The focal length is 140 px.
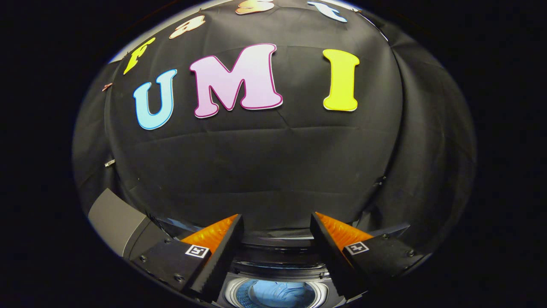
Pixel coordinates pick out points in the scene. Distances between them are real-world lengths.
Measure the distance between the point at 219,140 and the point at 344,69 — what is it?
23.51 inches

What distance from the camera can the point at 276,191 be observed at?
0.635 metres

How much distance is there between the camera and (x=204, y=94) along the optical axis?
0.432 m

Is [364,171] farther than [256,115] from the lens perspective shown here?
Yes

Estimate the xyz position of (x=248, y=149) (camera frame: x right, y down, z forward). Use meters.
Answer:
(-0.117, -0.029, 0.541)

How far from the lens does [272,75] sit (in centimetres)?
40.5

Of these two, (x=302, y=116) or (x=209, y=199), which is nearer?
(x=302, y=116)

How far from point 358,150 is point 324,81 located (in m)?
0.360

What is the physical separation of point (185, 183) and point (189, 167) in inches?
5.18

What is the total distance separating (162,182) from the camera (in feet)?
2.019

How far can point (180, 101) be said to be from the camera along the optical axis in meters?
0.432

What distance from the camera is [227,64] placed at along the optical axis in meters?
0.376

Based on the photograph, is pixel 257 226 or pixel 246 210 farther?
pixel 257 226

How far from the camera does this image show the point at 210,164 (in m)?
0.572

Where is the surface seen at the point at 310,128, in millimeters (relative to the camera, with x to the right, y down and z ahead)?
(122, -117, 496)

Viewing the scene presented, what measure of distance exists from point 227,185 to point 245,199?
126 millimetres

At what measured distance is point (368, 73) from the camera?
14.39 inches
